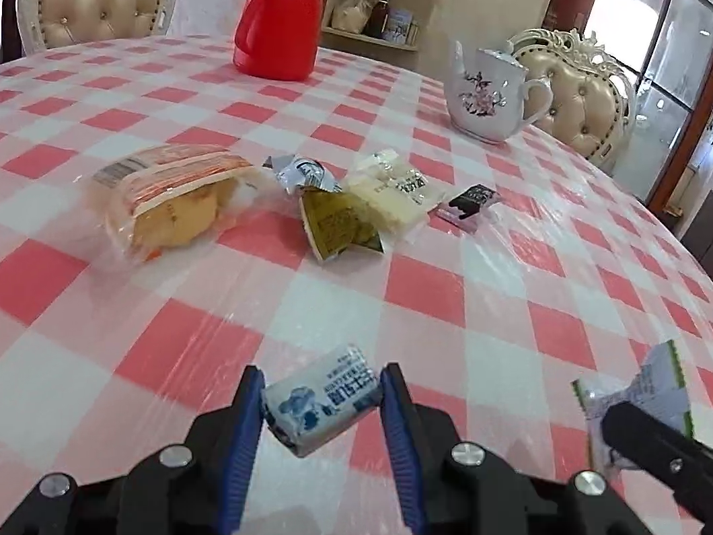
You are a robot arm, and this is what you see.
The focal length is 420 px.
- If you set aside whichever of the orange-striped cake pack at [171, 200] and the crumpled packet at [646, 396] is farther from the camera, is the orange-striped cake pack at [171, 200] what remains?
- No.
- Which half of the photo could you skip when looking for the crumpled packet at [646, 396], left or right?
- Left.
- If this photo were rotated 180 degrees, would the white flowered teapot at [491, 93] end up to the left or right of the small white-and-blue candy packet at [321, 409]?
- Left.
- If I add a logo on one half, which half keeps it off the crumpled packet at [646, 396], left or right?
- Left.
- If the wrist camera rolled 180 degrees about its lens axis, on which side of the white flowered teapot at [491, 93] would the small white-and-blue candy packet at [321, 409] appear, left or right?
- Right.
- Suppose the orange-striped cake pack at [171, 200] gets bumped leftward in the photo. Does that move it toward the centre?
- No.
